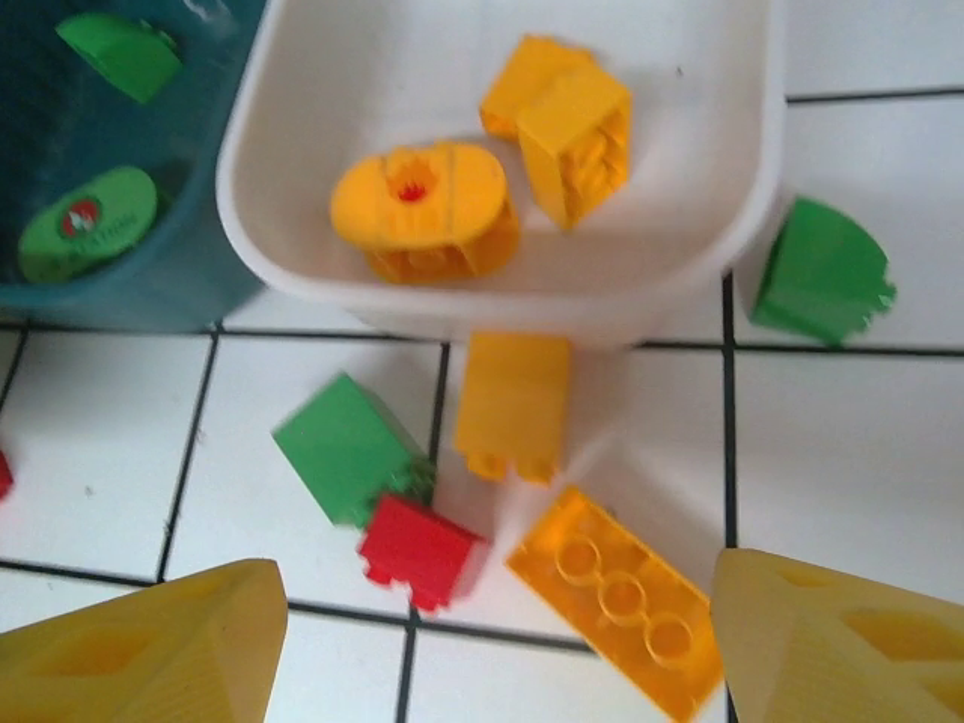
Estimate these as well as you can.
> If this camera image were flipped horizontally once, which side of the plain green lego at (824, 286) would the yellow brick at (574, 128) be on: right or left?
Right
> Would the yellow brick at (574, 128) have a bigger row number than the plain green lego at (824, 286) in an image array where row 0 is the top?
No
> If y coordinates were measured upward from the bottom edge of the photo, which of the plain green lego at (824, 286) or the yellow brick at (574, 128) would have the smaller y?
The plain green lego
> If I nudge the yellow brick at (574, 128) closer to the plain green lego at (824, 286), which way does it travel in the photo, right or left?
Right
